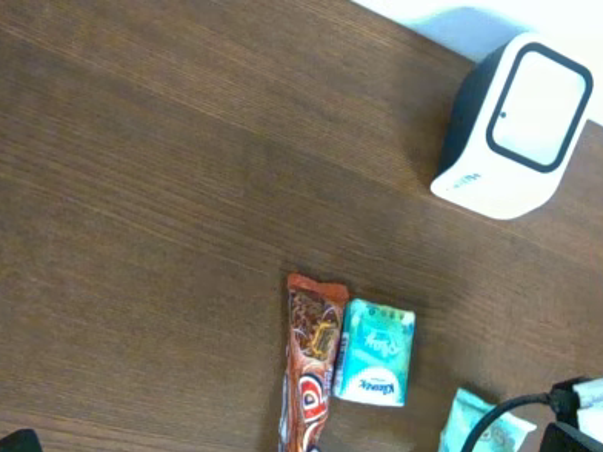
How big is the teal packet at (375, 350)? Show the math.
True size: about 7.4 cm
Edges: (367, 403), (383, 306)
Size in pixels = sqrt((383 - 367)^2 + (403 - 306)^2) = 98 px
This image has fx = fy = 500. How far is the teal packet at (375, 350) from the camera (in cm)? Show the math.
Distance from the camera = focal length * true size / size in pixels = 500 * 7.4 / 98 = 37.8 cm
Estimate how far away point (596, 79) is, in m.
0.392
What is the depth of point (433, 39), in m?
0.460
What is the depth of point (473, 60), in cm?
47.2
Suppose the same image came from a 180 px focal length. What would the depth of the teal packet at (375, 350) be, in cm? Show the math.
Distance from the camera = focal length * true size / size in pixels = 180 * 7.4 / 98 = 13.6 cm
